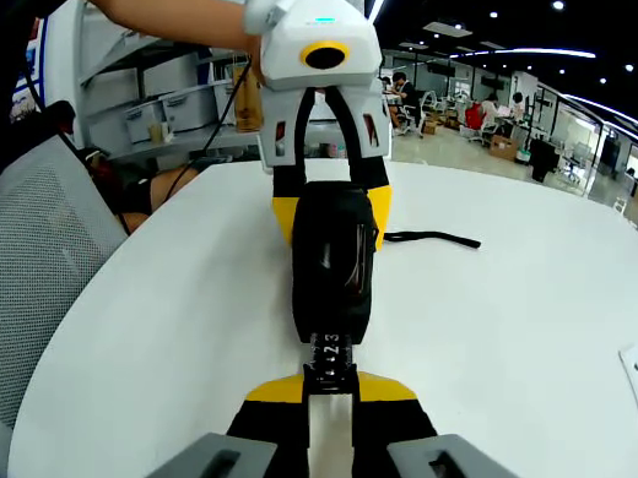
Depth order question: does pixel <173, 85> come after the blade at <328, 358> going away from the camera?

yes

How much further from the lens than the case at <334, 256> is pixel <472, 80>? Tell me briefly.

I'd say 4.253 m.

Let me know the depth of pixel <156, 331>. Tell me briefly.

I'd estimate 0.165 m.

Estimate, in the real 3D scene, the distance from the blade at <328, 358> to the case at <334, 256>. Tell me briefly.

That's roughly 0.050 m.

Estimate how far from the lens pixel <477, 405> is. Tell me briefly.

Depth: 0.111 m.

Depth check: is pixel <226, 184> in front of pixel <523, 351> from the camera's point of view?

no

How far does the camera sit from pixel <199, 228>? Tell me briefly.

0.287 m.

